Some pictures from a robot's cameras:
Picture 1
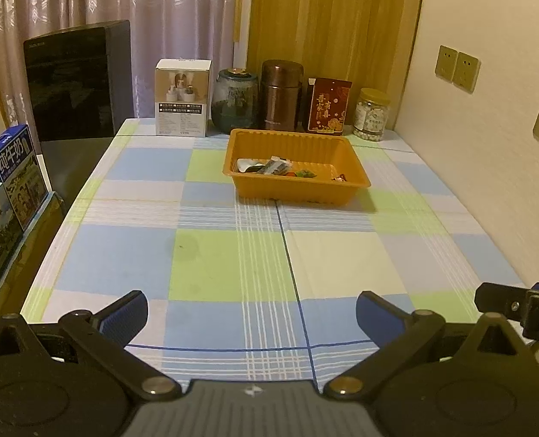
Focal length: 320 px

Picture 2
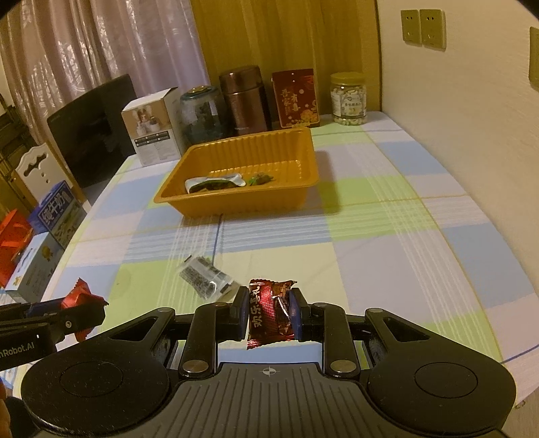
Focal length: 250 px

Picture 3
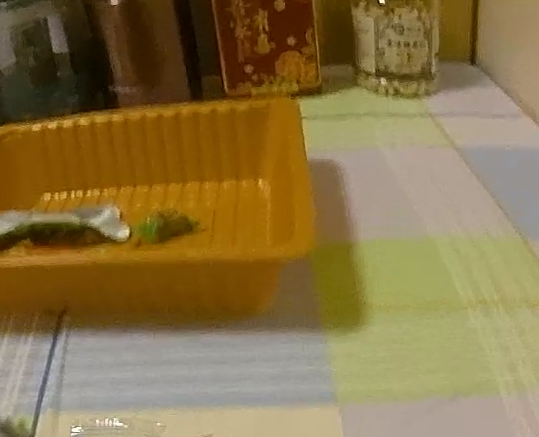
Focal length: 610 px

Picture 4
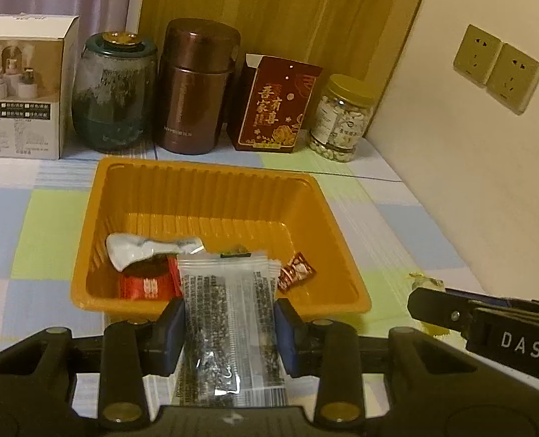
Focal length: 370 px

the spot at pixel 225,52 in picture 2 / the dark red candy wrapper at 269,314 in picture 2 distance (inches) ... 27
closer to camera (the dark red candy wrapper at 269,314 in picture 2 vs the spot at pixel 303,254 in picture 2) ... dark red candy wrapper at 269,314 in picture 2
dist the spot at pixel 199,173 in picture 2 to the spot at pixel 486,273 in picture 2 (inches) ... 22
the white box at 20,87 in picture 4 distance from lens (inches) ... 15
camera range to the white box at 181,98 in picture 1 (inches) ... 28
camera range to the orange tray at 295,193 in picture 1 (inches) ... 23
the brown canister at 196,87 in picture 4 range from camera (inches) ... 20
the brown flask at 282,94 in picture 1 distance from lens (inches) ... 31
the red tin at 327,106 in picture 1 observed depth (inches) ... 33
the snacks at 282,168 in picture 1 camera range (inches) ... 24
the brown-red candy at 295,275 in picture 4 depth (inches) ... 16
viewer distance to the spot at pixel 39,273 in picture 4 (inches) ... 13
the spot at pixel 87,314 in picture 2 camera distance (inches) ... 5
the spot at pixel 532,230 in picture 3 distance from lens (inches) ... 18
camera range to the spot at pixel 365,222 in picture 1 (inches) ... 23
